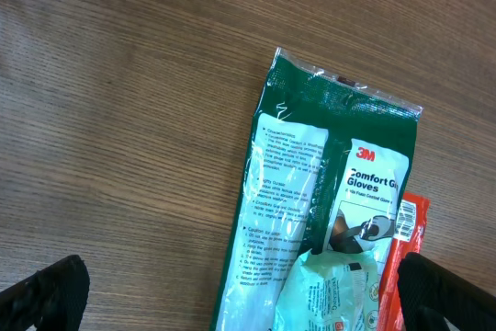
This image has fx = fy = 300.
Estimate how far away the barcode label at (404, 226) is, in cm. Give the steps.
Physical span ≈ 3.1 cm
Endpoints: (402, 240), (409, 202)
Span in pixels = √((409 − 402)² + (240 − 202)²) = 39 px
Depth = focal length × physical span / span in pixels = 300 × 3.1 / 39 = 23.8 cm
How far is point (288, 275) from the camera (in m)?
0.187
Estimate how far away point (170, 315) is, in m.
0.200
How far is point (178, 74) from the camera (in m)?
0.198
